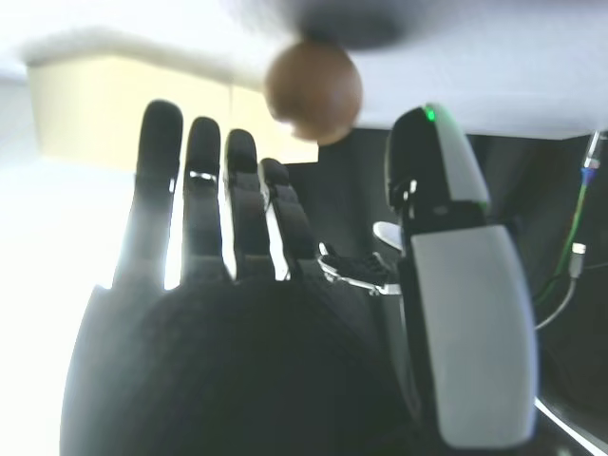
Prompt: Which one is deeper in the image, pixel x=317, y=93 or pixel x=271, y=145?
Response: pixel x=271, y=145

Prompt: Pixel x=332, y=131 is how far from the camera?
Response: approximately 5 inches

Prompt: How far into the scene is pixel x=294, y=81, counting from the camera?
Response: approximately 4 inches

